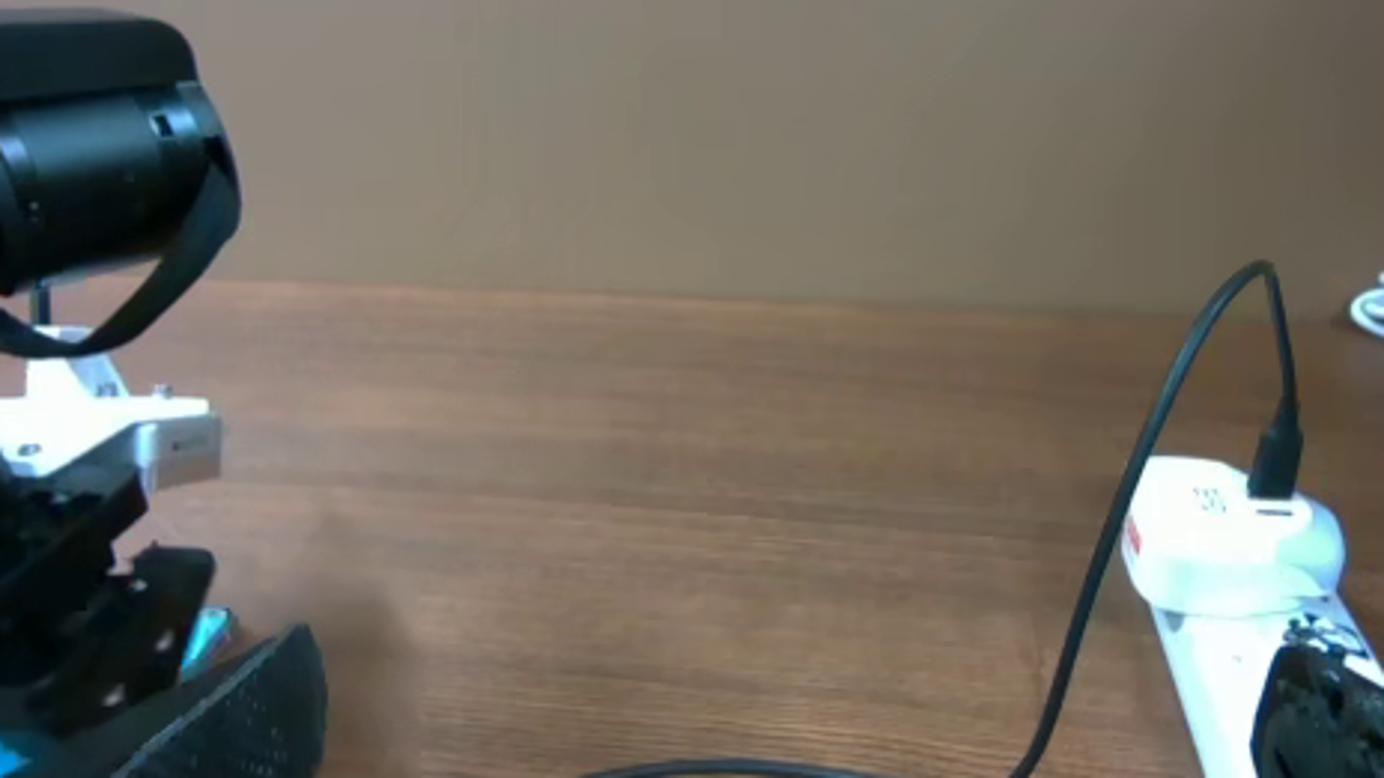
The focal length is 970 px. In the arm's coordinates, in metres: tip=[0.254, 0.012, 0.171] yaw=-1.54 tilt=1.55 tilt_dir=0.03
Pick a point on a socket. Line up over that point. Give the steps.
Socket: pixel (1227, 561)
Where the gripper would land: below the image
Error right in the image ≈ 0.147 m
Error up in the image ≈ 0.192 m
Image right, in the arm's axes = (cos(yaw), sin(yaw)) = (cos(-1.54), sin(-1.54)) = (0.031, -1.000)
Image up, in the arm's axes = (-sin(yaw), cos(yaw)) = (1.000, 0.031)
Move = error right × image right + error up × image up = 0.147 × (0.031, -1.000) + 0.192 × (1.000, 0.031) = (0.197, -0.141) m
Goal = tip + move = (0.254, 0.012) + (0.197, -0.141) = (0.451, -0.129) m
Distance to move = √(0.197² + (-0.141)²) = 0.242 m
Already lined up (within 0.02 m)? 0.242 ≥ 0.02, so no
